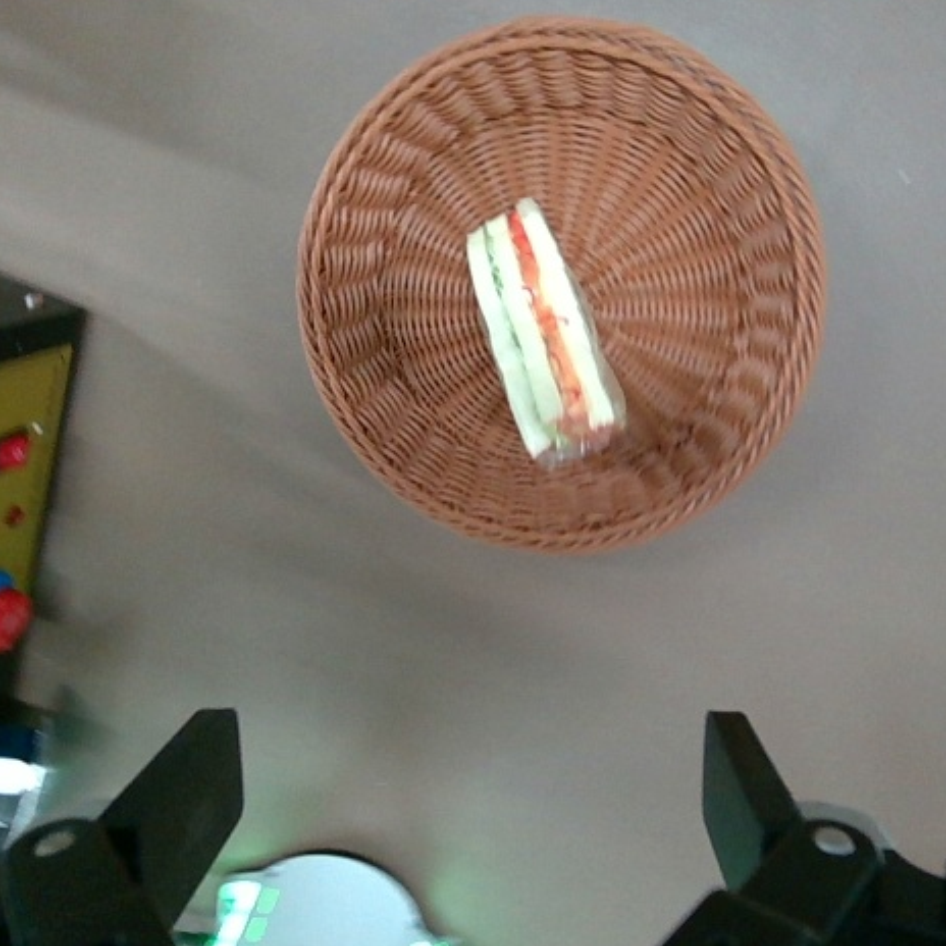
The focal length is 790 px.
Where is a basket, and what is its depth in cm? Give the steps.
Position in the image: (696, 196)
Edge pixels: (561, 19), (561, 551)
Apparent size = 551 − 19 = 532 px
Physical size ≈ 29.1 cm
Distance from the camera = focal length × physical size ÷ apparent size = 790 × 29.1 ÷ 532 = 43.2 cm
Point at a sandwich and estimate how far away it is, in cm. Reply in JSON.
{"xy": [543, 337], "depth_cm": 40.8}
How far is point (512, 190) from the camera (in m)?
0.460
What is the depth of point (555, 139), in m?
0.451
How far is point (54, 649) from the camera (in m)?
0.607
